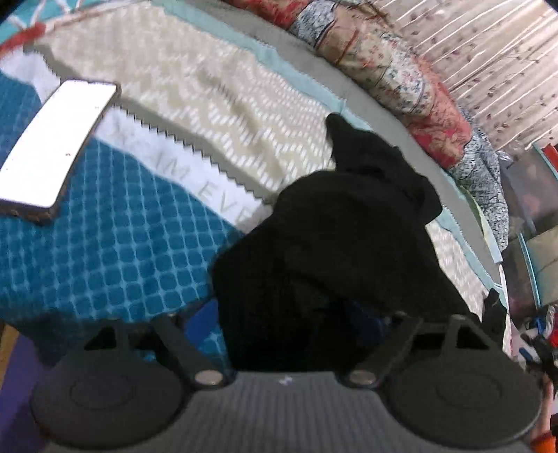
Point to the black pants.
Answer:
(342,244)

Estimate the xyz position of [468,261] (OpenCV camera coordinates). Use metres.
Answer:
(0.465, 0.055, 0.537)

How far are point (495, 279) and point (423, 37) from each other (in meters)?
1.14

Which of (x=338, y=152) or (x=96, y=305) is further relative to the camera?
(x=338, y=152)

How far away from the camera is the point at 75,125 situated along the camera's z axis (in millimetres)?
145

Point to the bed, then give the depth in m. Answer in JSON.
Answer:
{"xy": [167, 87], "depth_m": 0.212}

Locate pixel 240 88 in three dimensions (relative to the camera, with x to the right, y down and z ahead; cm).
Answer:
(-5.3, -17.9, 26.7)

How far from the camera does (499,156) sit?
1.11 m

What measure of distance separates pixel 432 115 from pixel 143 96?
70.0 cm

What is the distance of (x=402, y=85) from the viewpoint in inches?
21.23

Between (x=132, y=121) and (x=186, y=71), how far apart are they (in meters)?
0.11

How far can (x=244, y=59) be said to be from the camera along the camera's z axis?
32.9 cm

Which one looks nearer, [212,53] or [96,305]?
[96,305]

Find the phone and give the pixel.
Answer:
[56, 146]

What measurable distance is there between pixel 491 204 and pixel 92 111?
1.12m

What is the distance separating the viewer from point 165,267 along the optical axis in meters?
0.15

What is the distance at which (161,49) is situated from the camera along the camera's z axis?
0.24 meters

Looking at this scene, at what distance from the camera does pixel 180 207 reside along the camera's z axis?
0.17m

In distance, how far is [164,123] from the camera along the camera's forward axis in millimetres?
194

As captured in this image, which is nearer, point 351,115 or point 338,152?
point 338,152
